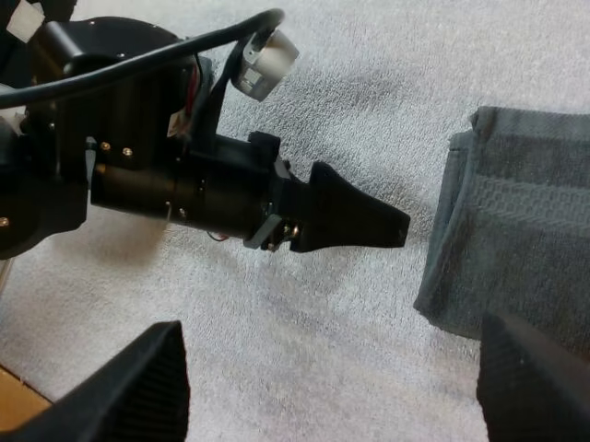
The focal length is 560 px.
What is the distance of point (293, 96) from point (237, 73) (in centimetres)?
21.7

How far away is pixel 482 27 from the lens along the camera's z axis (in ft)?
1.417

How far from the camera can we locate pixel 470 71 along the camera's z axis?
1.406 feet

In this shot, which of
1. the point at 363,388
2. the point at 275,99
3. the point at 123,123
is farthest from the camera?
the point at 275,99

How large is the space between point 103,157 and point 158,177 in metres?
0.030

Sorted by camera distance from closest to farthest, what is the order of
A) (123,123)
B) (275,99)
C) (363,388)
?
(123,123) → (363,388) → (275,99)

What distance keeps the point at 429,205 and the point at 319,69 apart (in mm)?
166

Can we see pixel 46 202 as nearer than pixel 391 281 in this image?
Yes

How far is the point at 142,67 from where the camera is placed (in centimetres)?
23.4

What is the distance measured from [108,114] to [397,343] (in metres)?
0.255

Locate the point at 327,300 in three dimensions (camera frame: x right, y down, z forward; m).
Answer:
(0.020, 0.056, 0.440)

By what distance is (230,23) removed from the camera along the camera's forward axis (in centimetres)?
55.7

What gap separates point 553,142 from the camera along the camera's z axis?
385mm

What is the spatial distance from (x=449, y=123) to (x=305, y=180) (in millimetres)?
125

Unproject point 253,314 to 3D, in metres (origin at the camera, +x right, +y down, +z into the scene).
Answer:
(-0.040, 0.071, 0.468)

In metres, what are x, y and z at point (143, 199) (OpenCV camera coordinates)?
(-0.083, -0.016, 0.297)

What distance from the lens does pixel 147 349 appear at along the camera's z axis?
0.322 feet

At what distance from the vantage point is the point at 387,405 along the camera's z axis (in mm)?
398

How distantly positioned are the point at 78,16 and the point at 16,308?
34.8 centimetres

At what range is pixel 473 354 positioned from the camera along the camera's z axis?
0.378 metres

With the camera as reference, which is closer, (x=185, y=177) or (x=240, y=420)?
(x=185, y=177)

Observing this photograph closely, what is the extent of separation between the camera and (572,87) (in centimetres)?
39.0

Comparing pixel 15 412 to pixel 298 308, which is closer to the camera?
pixel 298 308
